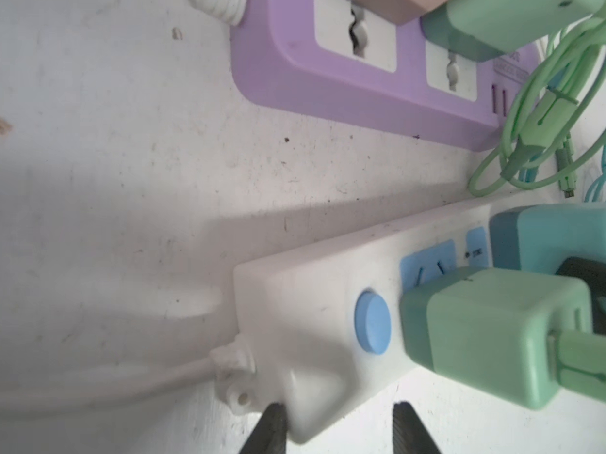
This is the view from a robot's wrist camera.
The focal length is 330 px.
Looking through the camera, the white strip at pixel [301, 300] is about 95 mm away.
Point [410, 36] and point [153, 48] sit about 87 mm from each other.
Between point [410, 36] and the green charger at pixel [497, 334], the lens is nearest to the green charger at pixel [497, 334].
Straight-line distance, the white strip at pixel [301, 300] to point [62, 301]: 64 mm.
